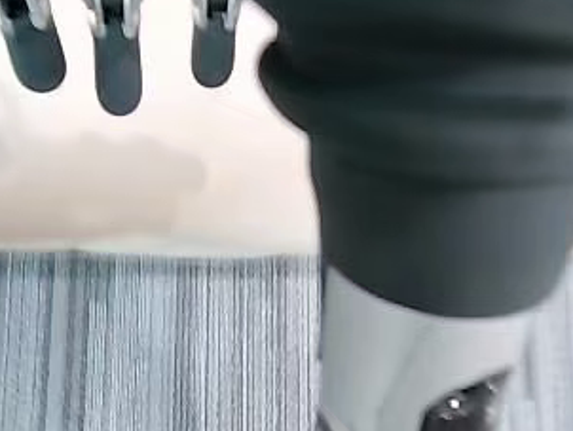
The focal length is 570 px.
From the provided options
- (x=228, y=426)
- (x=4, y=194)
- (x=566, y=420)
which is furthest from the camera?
(x=566, y=420)

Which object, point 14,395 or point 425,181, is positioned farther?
point 14,395

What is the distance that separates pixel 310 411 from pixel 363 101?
738 mm

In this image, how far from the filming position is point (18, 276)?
0.558m

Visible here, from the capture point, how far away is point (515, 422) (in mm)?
988

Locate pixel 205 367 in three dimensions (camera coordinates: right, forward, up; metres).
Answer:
(-0.096, 0.671, -0.178)

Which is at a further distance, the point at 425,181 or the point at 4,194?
the point at 4,194

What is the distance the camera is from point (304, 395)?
29.50 inches

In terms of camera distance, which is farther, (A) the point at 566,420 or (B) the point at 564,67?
(A) the point at 566,420

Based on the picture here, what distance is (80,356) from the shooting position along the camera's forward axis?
0.589m

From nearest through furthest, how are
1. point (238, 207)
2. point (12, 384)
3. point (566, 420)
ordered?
point (238, 207), point (12, 384), point (566, 420)

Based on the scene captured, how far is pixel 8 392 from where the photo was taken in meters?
0.545

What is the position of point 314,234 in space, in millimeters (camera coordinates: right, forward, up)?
(15, 344, -11)

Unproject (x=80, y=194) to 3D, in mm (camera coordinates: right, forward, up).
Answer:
(-90, 241, 9)

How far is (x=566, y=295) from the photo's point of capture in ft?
3.646

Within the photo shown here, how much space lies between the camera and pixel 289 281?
2.462 feet

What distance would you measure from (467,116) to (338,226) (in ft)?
0.070

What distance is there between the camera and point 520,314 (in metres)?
0.075

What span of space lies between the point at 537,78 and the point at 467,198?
0.014 meters

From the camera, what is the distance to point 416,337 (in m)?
0.075

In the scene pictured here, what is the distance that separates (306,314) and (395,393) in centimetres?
68.6

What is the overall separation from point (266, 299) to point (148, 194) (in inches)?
19.12

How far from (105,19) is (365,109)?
10.8cm
